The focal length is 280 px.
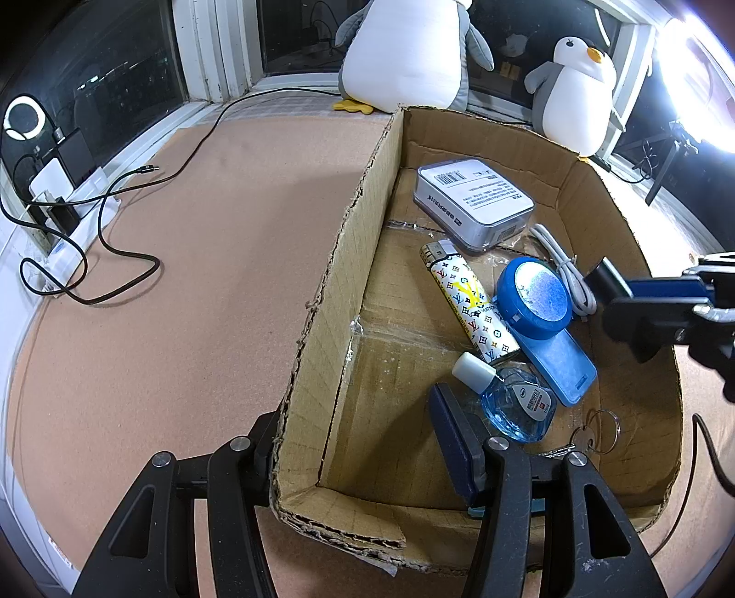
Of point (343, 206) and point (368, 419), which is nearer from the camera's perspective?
point (368, 419)

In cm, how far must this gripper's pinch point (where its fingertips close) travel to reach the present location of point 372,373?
0.6

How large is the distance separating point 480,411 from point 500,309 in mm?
55

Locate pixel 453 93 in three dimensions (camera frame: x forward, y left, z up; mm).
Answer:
(279, -111, 289)

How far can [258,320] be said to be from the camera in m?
0.151

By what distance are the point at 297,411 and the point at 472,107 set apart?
1.661 ft

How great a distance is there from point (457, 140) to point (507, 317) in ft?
0.510

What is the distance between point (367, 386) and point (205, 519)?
0.369 ft

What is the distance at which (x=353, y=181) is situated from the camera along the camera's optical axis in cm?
21.8

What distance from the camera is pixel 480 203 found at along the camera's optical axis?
16.1cm

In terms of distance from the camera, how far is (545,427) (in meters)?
0.103

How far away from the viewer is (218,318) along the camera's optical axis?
0.493 ft

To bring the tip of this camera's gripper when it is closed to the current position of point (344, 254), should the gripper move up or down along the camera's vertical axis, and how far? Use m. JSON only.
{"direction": "up", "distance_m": 0.056}

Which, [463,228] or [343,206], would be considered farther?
[343,206]

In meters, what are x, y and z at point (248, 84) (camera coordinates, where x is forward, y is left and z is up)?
(0.378, 0.234, 0.441)

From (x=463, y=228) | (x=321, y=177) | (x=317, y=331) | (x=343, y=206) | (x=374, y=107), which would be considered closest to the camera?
(x=317, y=331)

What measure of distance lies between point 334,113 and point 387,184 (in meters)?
0.236

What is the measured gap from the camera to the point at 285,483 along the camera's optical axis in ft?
0.211

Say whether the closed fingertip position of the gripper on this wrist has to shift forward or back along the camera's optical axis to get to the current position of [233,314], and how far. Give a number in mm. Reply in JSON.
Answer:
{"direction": "forward", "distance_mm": 22}

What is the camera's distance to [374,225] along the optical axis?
154mm

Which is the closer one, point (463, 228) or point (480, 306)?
point (480, 306)

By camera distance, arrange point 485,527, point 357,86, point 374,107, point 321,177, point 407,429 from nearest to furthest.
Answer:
point 485,527 → point 407,429 → point 321,177 → point 357,86 → point 374,107

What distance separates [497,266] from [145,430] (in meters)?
0.240

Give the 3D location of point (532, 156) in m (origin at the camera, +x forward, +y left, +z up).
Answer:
(0.185, -0.139, 0.133)

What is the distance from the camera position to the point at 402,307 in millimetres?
154

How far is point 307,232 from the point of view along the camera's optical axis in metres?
0.186

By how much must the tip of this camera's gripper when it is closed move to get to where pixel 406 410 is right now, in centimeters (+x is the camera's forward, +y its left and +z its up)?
(-0.6, -1.8, -1.1)
